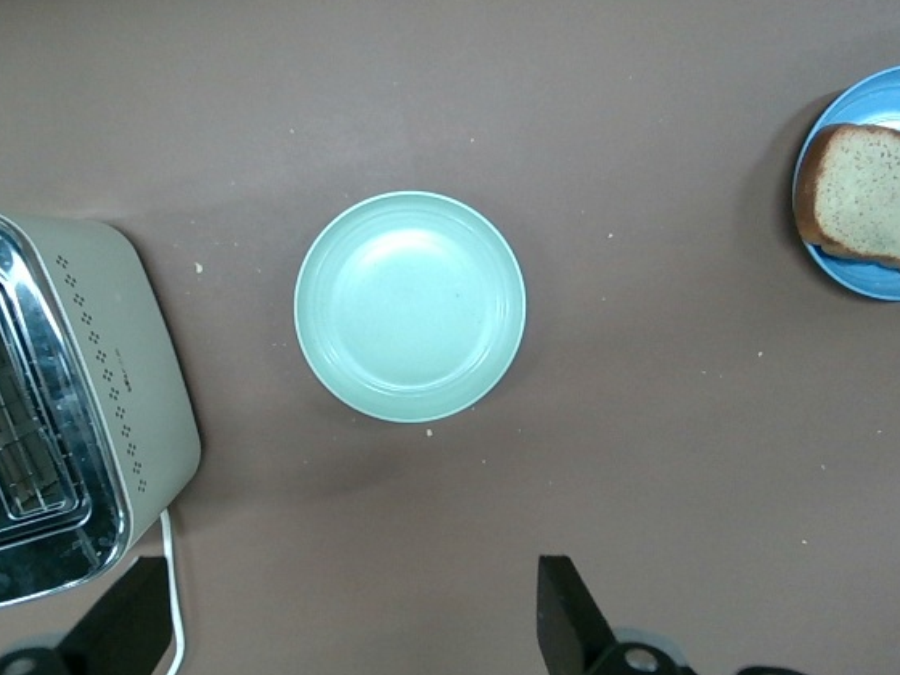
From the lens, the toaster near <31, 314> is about 14.7 in away.
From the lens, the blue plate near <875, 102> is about 21.0 in away.
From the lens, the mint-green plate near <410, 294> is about 21.7 in away.
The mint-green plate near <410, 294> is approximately 7.8 in in width.
